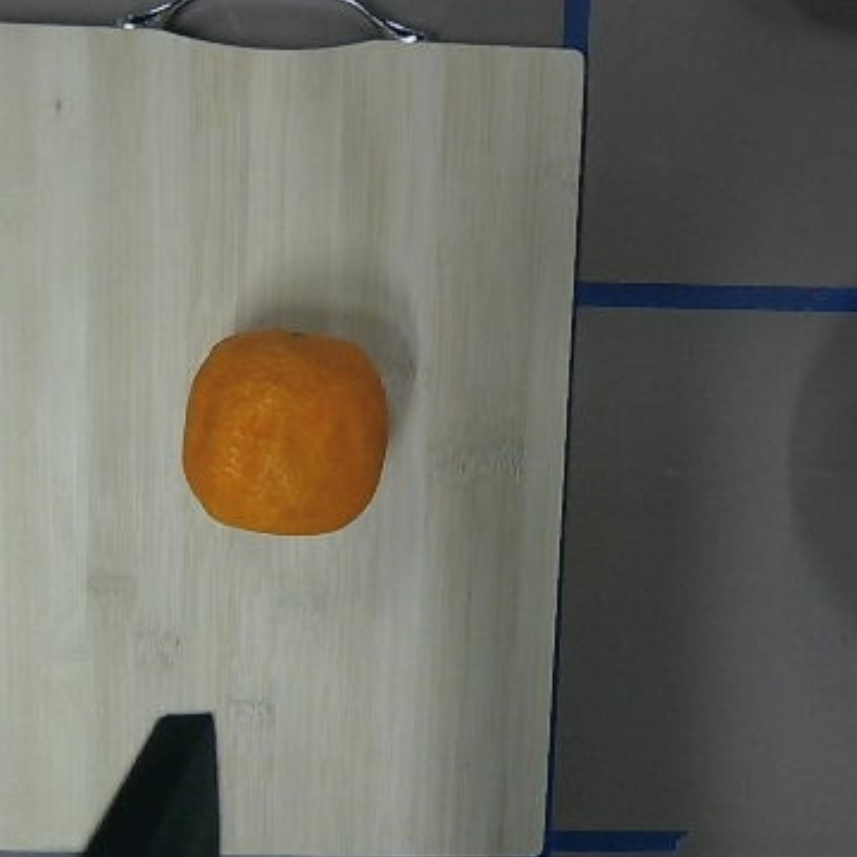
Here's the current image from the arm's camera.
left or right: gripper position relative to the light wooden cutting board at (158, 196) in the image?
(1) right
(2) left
(1) right
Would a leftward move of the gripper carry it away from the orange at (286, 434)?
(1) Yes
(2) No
(2) No
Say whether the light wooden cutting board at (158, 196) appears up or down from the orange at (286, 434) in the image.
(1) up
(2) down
(1) up
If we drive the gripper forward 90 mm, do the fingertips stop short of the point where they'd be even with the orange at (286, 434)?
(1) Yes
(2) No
(1) Yes
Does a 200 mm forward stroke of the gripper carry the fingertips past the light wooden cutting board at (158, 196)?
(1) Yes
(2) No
(2) No
